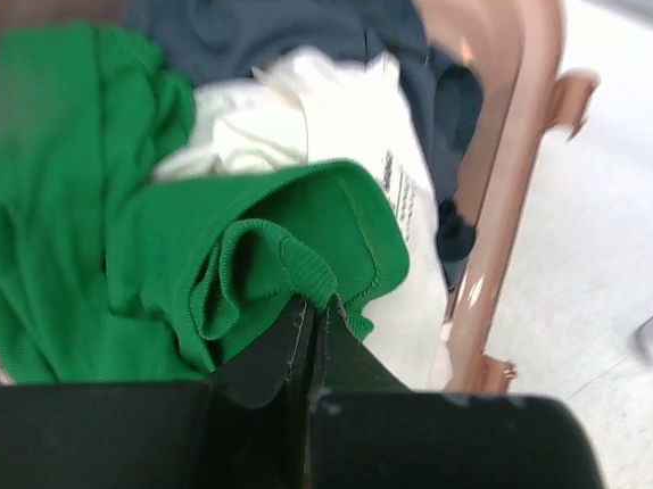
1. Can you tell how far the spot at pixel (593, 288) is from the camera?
About 36.7cm
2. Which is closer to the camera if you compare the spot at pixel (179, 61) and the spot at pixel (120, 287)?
The spot at pixel (120, 287)
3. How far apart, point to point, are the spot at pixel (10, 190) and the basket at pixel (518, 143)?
About 29.8cm
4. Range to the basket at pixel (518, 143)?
About 27.8cm
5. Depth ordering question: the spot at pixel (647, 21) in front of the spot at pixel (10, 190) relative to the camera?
No
